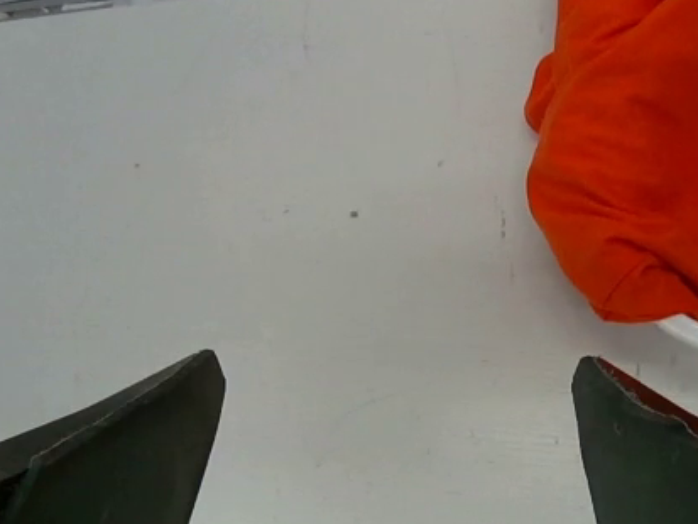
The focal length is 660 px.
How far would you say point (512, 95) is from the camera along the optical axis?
1.586 ft

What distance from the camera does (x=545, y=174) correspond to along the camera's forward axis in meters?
0.365

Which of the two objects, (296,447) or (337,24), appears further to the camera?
(337,24)

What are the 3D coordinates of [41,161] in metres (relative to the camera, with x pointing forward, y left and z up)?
(0.631, 0.274, 0.089)

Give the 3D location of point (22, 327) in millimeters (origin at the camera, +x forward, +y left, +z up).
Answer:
(576, 268, -55)

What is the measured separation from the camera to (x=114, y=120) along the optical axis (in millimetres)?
616

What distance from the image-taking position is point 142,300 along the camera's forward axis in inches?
21.32

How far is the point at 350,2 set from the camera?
1.856ft

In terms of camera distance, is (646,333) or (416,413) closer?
(646,333)

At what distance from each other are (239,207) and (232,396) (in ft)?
0.490

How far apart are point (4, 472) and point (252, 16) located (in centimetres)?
56.9

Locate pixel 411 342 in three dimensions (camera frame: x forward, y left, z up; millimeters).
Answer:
(451, -43, -55)

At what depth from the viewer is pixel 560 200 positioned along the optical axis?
1.170 ft

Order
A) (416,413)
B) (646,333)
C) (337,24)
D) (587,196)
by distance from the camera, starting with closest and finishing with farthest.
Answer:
(587,196) → (646,333) → (416,413) → (337,24)

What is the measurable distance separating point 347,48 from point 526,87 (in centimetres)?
15.5

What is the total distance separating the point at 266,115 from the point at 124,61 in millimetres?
169

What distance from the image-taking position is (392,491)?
42.3cm

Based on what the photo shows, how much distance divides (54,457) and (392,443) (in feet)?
1.188

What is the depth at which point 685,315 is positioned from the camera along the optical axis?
31.6cm

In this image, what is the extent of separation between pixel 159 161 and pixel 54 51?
190mm

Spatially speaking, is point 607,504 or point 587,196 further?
point 587,196

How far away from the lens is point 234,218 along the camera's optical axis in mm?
536

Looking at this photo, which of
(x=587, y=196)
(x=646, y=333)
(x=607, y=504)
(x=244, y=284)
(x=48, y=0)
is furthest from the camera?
(x=48, y=0)
